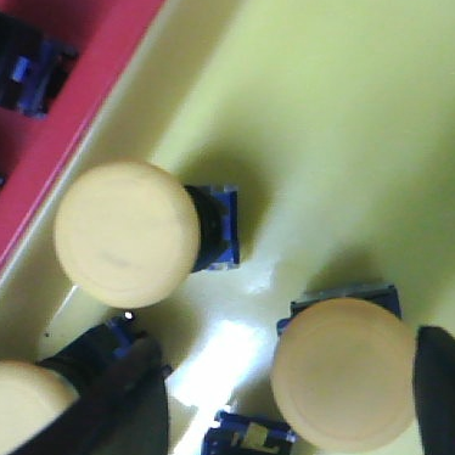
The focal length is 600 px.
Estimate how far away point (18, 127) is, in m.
0.24
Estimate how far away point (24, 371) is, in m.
0.16
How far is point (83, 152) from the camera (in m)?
0.21
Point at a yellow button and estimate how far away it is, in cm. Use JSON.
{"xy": [342, 369], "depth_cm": 15.3}
